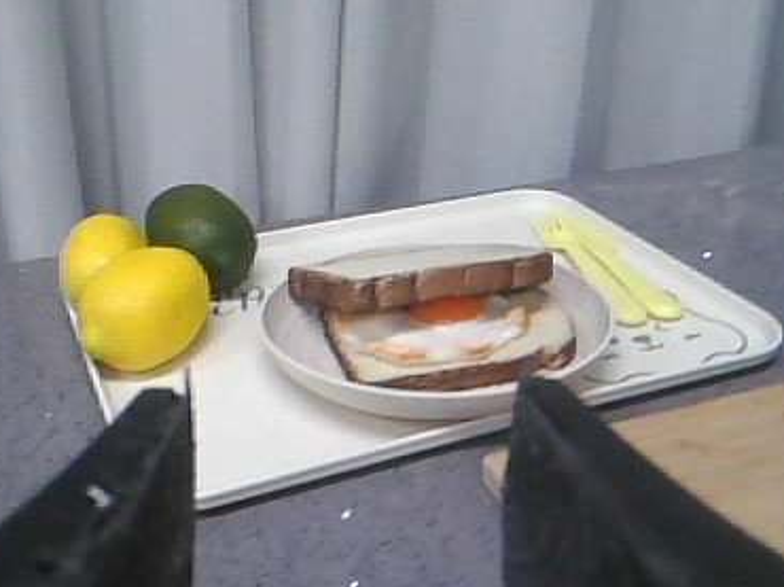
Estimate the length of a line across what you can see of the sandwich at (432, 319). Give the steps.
True span ≈ 13.8 cm
Opposite edges: (324, 329), (563, 307)
Apparent span = sqrt((563 - 324)^2 + (329 - 307)^2) = 240 px
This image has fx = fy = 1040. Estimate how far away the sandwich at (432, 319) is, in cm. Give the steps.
Distance from the camera = focal length * true span / apparent span = 1040 * 13.8 / 240 = 59.8 cm
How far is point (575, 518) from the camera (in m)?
0.09
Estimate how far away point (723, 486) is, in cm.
46.5
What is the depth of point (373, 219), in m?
0.76
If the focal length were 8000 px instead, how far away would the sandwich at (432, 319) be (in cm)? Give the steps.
Distance from the camera = focal length * true span / apparent span = 8000 * 13.8 / 240 = 460.0 cm
